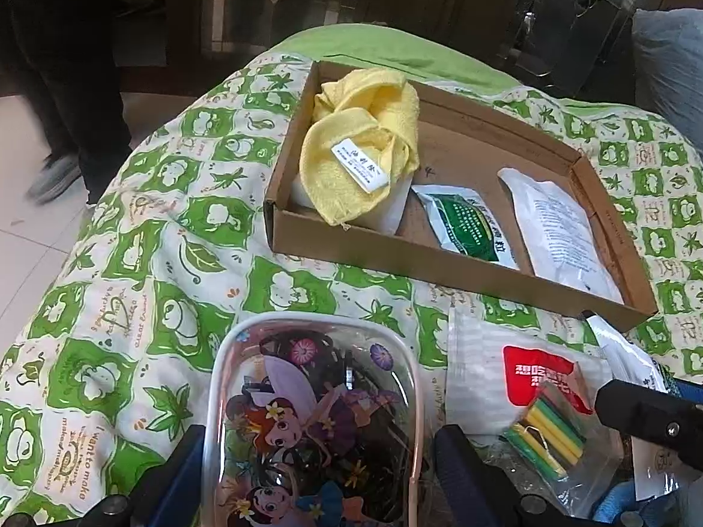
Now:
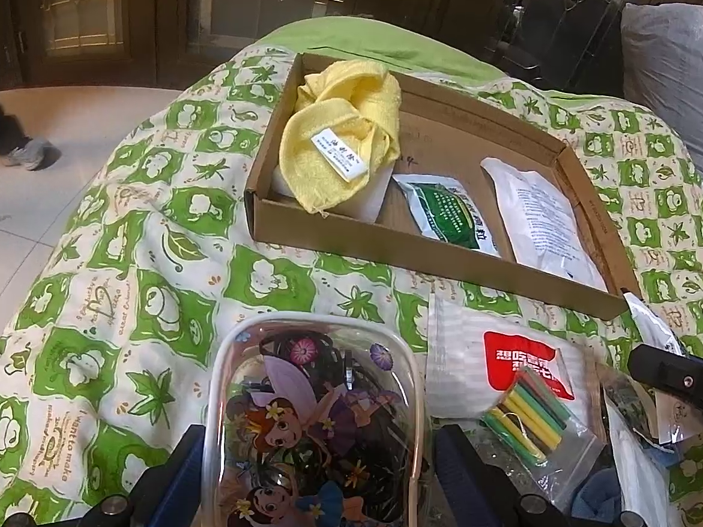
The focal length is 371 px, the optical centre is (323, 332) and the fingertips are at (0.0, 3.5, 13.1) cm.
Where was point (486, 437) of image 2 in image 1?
[505, 451]
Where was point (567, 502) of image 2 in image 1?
[586, 515]
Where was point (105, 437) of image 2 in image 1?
[123, 455]
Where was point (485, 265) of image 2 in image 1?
[504, 277]
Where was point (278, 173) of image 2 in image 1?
[298, 183]
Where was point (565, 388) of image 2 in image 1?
[584, 402]
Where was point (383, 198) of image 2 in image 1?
[403, 209]
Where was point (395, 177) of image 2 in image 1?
[415, 188]
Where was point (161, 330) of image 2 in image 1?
[179, 344]
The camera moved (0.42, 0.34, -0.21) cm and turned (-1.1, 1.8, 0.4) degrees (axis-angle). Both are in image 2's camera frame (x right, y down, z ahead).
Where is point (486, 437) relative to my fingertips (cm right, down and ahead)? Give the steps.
Match in image 1: (505, 451)
Lens distortion: too large to triangulate
Estimated depth ~ 16.6 cm
Right of the camera ~ 8.1 cm
Down from the camera ~ 5.2 cm
From the fingertips = (right, down, depth) - fingertips = (8.1, 5.2, 16.6) - (0.0, 3.5, 13.1) = (8.1, 1.7, 3.5) cm
Would closing now pinch that exact spot? no
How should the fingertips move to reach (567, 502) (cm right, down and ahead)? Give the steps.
Match in image 1: (586, 515)
Lens distortion: too large to triangulate
Estimated depth ~ 14.9 cm
Right of the camera ~ 12.9 cm
Down from the camera ~ 9.0 cm
From the fingertips = (right, down, depth) - fingertips = (12.9, 9.0, 14.9) - (0.0, 3.5, 13.1) = (12.9, 5.5, 1.8) cm
Would closing now pinch that exact spot? no
